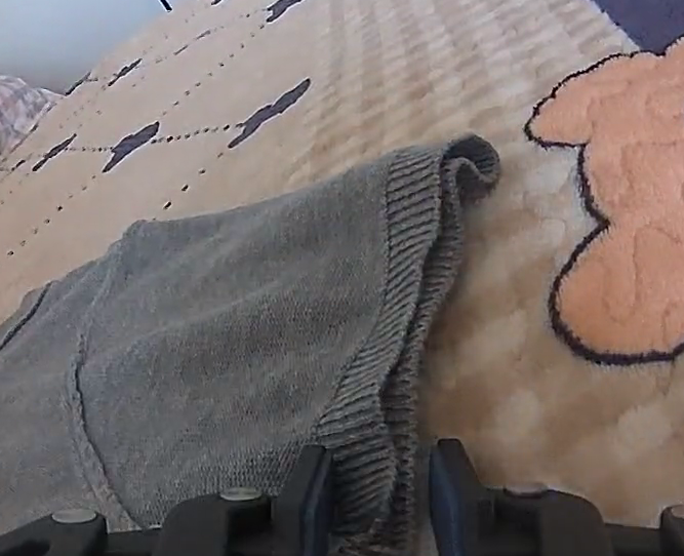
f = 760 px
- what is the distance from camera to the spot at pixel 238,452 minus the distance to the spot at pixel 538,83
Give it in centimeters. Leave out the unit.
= -8.1
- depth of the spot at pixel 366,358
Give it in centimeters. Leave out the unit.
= 16.5
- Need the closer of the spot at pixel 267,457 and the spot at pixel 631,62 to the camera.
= spot at pixel 267,457
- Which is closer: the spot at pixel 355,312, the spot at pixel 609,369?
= spot at pixel 609,369
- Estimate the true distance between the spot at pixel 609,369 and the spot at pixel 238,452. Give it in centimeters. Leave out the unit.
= 8.3
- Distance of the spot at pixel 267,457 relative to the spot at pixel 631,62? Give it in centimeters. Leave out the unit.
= 16.1
